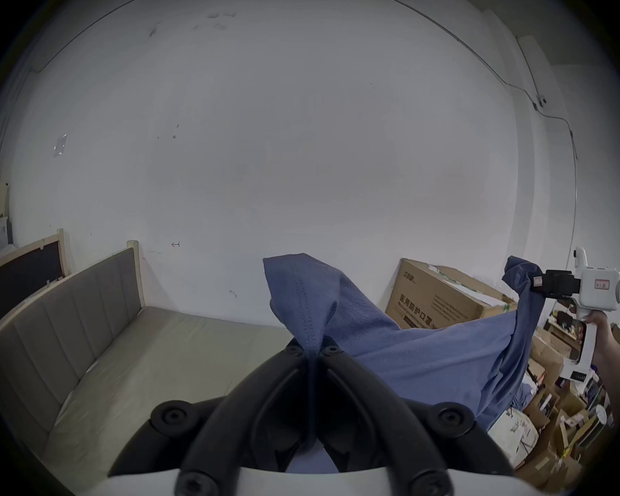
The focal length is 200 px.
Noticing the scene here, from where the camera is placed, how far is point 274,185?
0.890 m

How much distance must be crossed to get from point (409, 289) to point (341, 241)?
0.467 metres

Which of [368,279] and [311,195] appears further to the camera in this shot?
[368,279]

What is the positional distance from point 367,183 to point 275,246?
1.885 feet

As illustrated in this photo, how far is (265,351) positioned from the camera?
2.722ft

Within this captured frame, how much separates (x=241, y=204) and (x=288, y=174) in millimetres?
264

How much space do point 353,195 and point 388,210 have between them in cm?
22.5

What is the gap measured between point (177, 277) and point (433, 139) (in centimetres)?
170.9

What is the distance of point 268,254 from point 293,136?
1.959 feet

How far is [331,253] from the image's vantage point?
1022mm

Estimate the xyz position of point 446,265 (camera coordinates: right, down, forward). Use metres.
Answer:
(0.992, 0.125, 1.199)

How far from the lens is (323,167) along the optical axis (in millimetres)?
907

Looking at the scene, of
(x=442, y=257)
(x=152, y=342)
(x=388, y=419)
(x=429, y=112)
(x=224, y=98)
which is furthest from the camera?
(x=442, y=257)

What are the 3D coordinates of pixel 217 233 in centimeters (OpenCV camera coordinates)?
(-45.3, -7.1, 89.6)

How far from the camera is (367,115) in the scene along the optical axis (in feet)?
2.851

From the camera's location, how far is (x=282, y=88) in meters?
0.768

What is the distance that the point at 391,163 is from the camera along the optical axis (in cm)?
95.4

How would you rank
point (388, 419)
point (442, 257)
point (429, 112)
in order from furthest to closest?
point (442, 257) → point (429, 112) → point (388, 419)

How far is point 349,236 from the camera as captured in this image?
1.018 metres

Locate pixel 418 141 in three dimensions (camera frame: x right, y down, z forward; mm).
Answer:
(639, -639, 943)

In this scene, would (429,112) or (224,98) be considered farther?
(429,112)

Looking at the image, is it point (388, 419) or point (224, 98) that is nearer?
point (388, 419)

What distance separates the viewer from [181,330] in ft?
2.627
